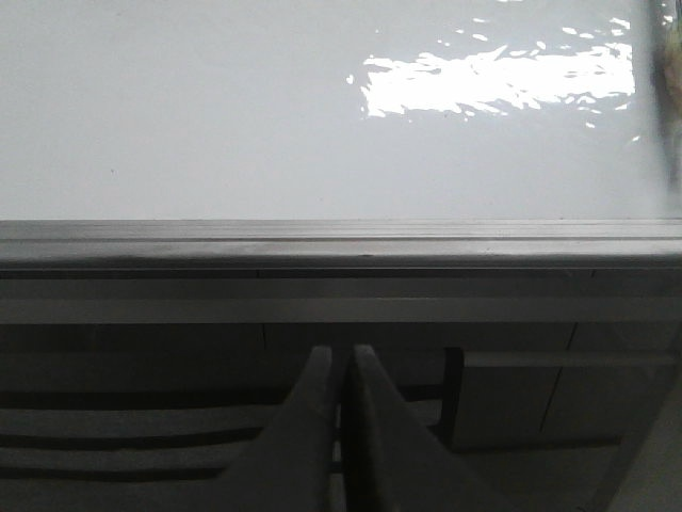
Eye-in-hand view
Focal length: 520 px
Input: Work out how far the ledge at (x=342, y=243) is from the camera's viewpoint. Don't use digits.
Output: twenty-three centimetres
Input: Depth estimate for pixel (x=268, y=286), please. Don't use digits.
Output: twenty-three centimetres
